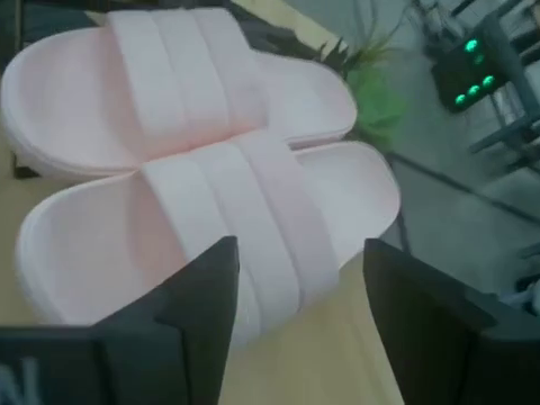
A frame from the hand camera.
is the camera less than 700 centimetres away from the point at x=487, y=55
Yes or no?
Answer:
Yes.
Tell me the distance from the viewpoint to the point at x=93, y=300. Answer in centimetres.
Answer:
14.1 centimetres.
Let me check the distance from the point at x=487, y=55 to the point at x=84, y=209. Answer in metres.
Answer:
3.657 metres.
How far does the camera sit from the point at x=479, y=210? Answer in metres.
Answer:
2.766 metres.
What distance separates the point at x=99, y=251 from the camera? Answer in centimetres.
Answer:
14.9 centimetres.
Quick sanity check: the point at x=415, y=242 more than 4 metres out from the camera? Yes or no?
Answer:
No.
